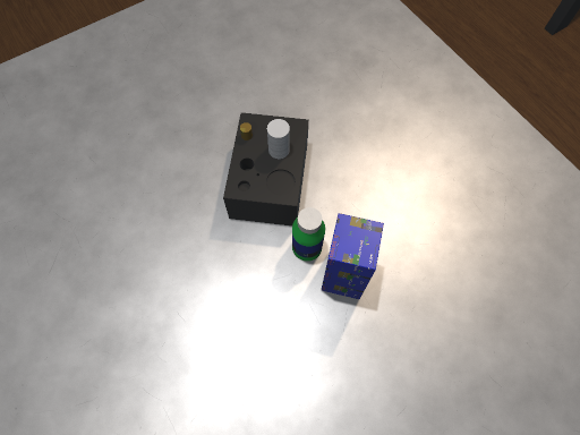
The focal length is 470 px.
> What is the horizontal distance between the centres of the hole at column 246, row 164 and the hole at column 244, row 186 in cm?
3
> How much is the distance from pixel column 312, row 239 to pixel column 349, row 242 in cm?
7
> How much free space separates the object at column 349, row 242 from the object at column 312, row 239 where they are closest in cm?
1
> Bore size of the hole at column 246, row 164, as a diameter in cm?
2
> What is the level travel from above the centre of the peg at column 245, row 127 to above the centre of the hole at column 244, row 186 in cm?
8
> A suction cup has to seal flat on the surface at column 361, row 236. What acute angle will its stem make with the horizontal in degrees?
90
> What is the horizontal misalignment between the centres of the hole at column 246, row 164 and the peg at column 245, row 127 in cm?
5
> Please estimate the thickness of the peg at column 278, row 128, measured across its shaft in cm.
3
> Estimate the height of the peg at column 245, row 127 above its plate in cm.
2
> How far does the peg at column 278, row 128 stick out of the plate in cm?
5
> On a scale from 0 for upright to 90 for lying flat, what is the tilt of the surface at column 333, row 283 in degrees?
0
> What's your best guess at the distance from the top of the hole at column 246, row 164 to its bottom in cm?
3
